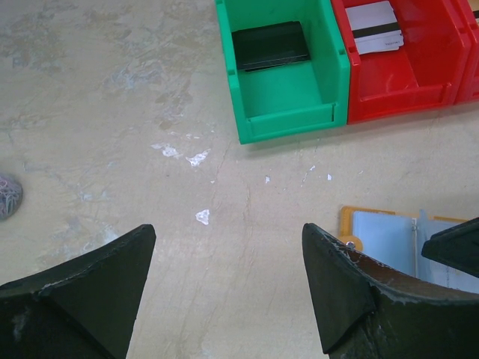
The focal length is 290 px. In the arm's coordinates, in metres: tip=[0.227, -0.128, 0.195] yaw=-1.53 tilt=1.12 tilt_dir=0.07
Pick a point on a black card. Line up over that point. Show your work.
Black card: at (269, 45)
Going straight down, the gripper lands at: (244, 251)
Offset right in the picture: about 0.035 m
Offset up in the picture: about 0.261 m
Picture right, in the arm's axes = (cos(yaw), sin(yaw)) = (cos(-1.53), sin(-1.53)) = (0.041, -0.999)
Picture up, in the arm's axes = (-sin(yaw), cos(yaw)) = (0.999, 0.041)
Move = offset right * picture right + offset up * picture up = 0.035 * (0.041, -0.999) + 0.261 * (0.999, 0.041) = (0.262, -0.024) m
Goal = tip + move = (0.227, -0.128) + (0.262, -0.024) = (0.489, -0.152) m
Length of the move = sqrt(0.262^2 + (-0.024)^2) = 0.263 m
Already lined up (within 0.02 m)? 0.263 >= 0.02, so no
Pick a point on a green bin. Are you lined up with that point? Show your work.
Green bin: at (288, 120)
Going straight down, the gripper lands at: (244, 251)
Offset right in the picture: about 0.050 m
Offset up in the picture: about 0.135 m
Picture right, in the arm's axes = (cos(yaw), sin(yaw)) = (cos(-1.53), sin(-1.53)) = (0.041, -0.999)
Picture up, in the arm's axes = (-sin(yaw), cos(yaw)) = (0.999, 0.041)
Move = offset right * picture right + offset up * picture up = 0.050 * (0.041, -0.999) + 0.135 * (0.999, 0.041) = (0.137, -0.044) m
Goal = tip + move = (0.227, -0.128) + (0.137, -0.044) = (0.364, -0.172) m
Length of the move = sqrt(0.137^2 + (-0.044)^2) = 0.144 m
Lined up (within 0.02 m)? 0.144 >= 0.02, so no
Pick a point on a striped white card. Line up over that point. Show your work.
Striped white card: at (374, 34)
Going straight down, the gripper lands at: (244, 251)
Offset right in the picture: about 0.168 m
Offset up in the picture: about 0.267 m
Picture right, in the arm's axes = (cos(yaw), sin(yaw)) = (cos(-1.53), sin(-1.53)) = (0.041, -0.999)
Picture up, in the arm's axes = (-sin(yaw), cos(yaw)) = (0.999, 0.041)
Move = offset right * picture right + offset up * picture up = 0.168 * (0.041, -0.999) + 0.267 * (0.999, 0.041) = (0.274, -0.157) m
Goal = tip + move = (0.227, -0.128) + (0.274, -0.157) = (0.501, -0.285) m
Length of the move = sqrt(0.274^2 + (-0.157)^2) = 0.316 m
Already lined up (within 0.02 m)? 0.316 >= 0.02, so no
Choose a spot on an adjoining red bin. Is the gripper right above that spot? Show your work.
Adjoining red bin: at (405, 97)
Going straight down, the gripper lands at: (244, 251)
Offset right in the picture: about 0.176 m
Offset up in the picture: about 0.158 m
Picture right, in the arm's axes = (cos(yaw), sin(yaw)) = (cos(-1.53), sin(-1.53)) = (0.041, -0.999)
Picture up, in the arm's axes = (-sin(yaw), cos(yaw)) = (0.999, 0.041)
Move = offset right * picture right + offset up * picture up = 0.176 * (0.041, -0.999) + 0.158 * (0.999, 0.041) = (0.165, -0.169) m
Goal = tip + move = (0.227, -0.128) + (0.165, -0.169) = (0.392, -0.297) m
Length of the move = sqrt(0.165^2 + (-0.169)^2) = 0.236 m
Lined up (within 0.02 m)? 0.236 >= 0.02, so no
